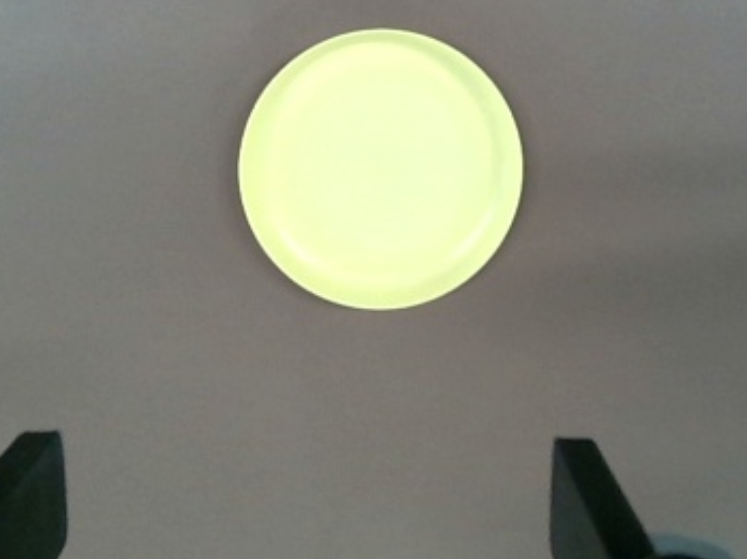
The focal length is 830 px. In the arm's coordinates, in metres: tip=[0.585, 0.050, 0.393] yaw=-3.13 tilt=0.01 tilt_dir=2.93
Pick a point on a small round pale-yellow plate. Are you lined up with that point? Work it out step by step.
Small round pale-yellow plate: at (382, 165)
Where the gripper would land: (342, 178)
Gap right in the image ≈ 0.027 m
Gap up in the image ≈ 0.009 m
Image right, in the arm's axes = (cos(yaw), sin(yaw)) = (cos(-3.13), sin(-3.13)) = (-1.000, -0.012)
Image up, in the arm's axes = (-sin(yaw), cos(yaw)) = (0.012, -1.000)
Move = gap right · image right + gap up · image up = 0.027 · (-1.000, -0.012) + 0.009 · (0.012, -1.000) = (-0.027, -0.009) m
Target = tip + move = (0.585, 0.050) + (-0.027, -0.009) = (0.558, 0.041) m
Distance to move = √((-0.027)² + (-0.009)²) = 0.028 m
Lined up (within 0.02 m)? 0.028 ≥ 0.02, so no
